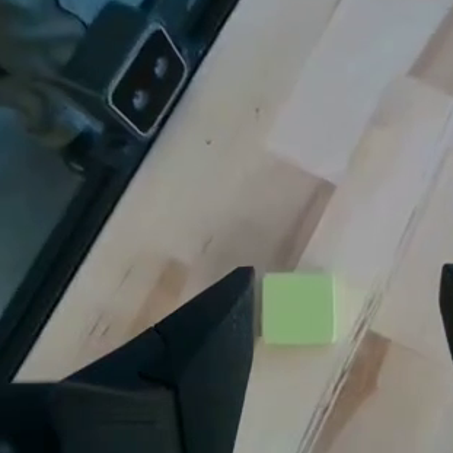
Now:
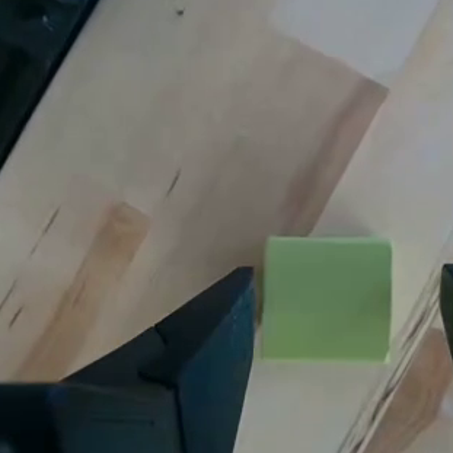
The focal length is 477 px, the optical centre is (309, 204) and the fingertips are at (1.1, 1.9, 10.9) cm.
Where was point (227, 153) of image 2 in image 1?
[237, 227]
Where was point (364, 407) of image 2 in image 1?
[329, 383]
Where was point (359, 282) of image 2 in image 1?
[318, 295]
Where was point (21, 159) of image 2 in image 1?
[108, 235]
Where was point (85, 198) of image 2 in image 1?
[149, 257]
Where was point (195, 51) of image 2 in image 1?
[218, 166]
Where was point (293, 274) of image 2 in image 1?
[281, 293]
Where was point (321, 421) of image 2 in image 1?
[301, 393]
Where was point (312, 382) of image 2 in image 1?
[295, 368]
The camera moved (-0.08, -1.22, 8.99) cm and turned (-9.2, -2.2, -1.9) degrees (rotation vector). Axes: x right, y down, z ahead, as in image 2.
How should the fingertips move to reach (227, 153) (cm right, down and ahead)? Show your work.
Match in image 1: (237, 227)
Lens distortion: small
Without the rotation = (237, 227) rotated by (9.2, 2.2, 1.9) degrees = (256, 148)
Shift in x = 256 - 227 = 29 px
Pixels from centre = 256 - 309 = -53 px
Depth = (focal length × move right - pixels from centre × move ahead) / shift = (477 × (-0.08) - (-53) × 8.99) / 29 = (-38.16 - (-476.47)) / 29 = 438.31 / 29 = 15.1 cm
Right of the camera = (x - centre x) × depth / focal length = (227 - 309) × 15.1 / 477 = -2.6 cm
Down from the camera = (y - centre y) × depth / focal length = (153 - 204) × 15.1 / 477 = -1.6 cm
Offset = (right, down, depth) - fingertips = (-2.6, -1.6, 15.1) - (1.1, 1.9, 10.9) = (-3.7, -3.5, 4.2) cm
Between the fingers? no
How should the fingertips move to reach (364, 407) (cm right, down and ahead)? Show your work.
Match in image 1: (329, 383)
Lens distortion: small
Without the rotation = (329, 383) rotated by (9.2, 2.2, 1.9) degrees = (342, 301)
Shift in y = 301 - 407 = -106 px
Pixels from centre = 301 - 204 = 97 px
Depth = (focal length × move down - pixels from centre × move ahead) / shift = (477 × (-1.22) - 97 × 8.99) / (-106) = (-581.94 - 872.03) / (-106) = -1453.97 / (-106) = 13.7 cm
Right of the camera = (x - centre x) × depth / focal length = (364 - 309) × 13.7 / 477 = 1.6 cm
Down from the camera = (y - centre y) × depth / focal length = (407 - 204) × 13.7 / 477 = 5.8 cm
Offset = (right, down, depth) - fingertips = (1.6, 5.8, 13.7) - (1.1, 1.9, 10.9) = (0.5, 3.9, 2.8) cm
Between the fingers? no
